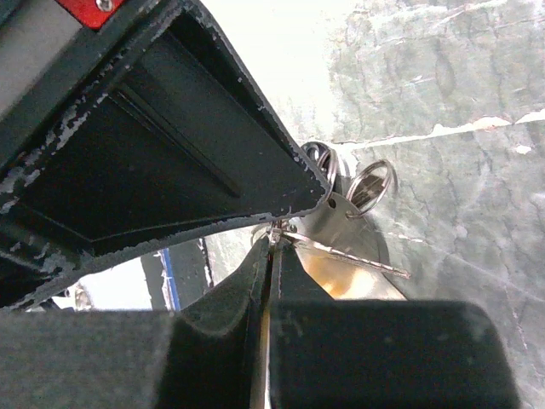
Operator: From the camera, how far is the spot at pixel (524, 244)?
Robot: Estimated at 10 cm.
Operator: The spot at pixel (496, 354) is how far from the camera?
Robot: The camera is 3 cm from the spot at pixel (496, 354).
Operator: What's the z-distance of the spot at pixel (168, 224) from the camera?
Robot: Roughly 10 cm from the viewpoint.
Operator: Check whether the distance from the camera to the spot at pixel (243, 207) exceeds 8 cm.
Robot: yes
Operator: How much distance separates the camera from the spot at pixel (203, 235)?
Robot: Looks like 10 cm.
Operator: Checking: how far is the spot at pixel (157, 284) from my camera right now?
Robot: About 33 cm.
